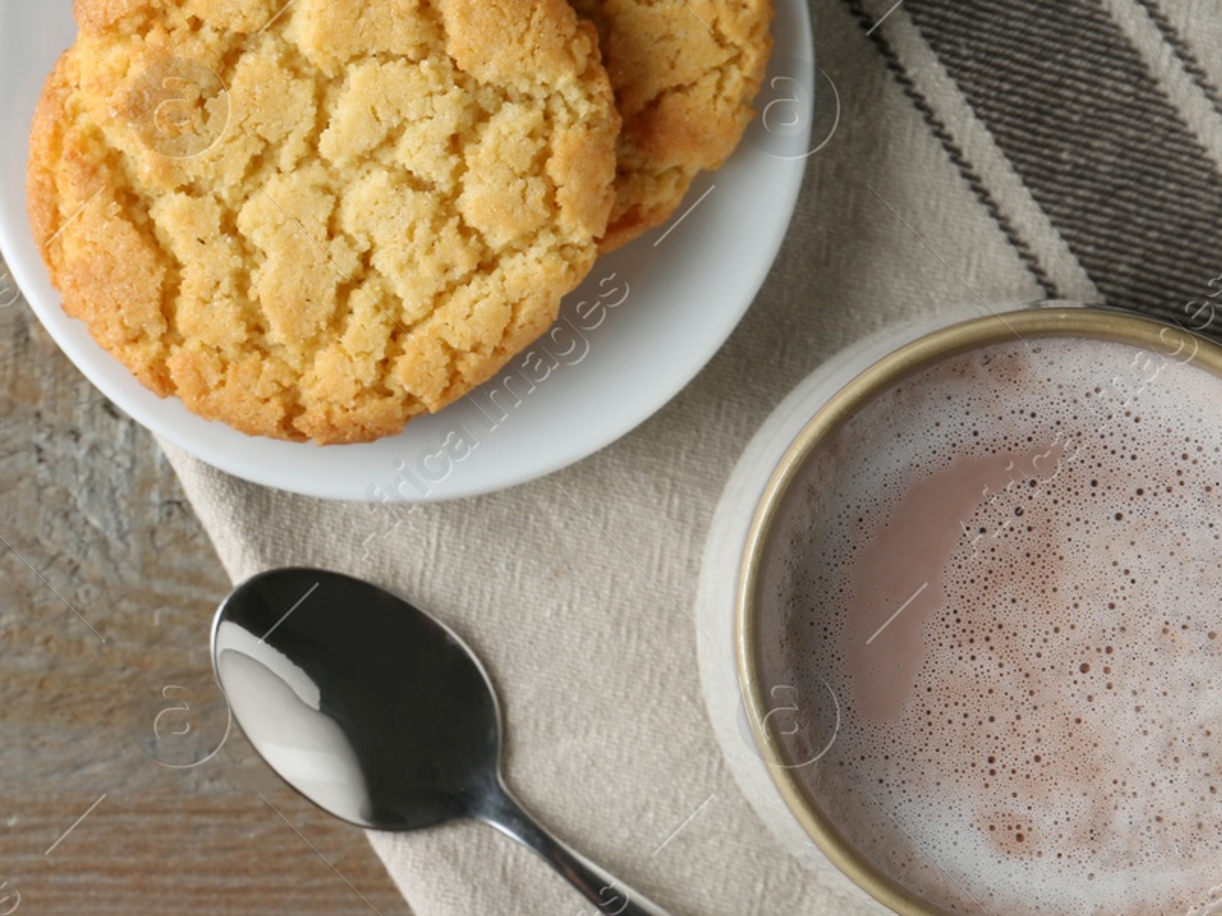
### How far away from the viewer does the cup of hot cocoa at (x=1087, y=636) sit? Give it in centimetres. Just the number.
28.2

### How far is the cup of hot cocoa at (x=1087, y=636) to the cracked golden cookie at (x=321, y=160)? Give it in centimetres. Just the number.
12.4

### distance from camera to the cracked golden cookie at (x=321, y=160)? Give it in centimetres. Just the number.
29.3

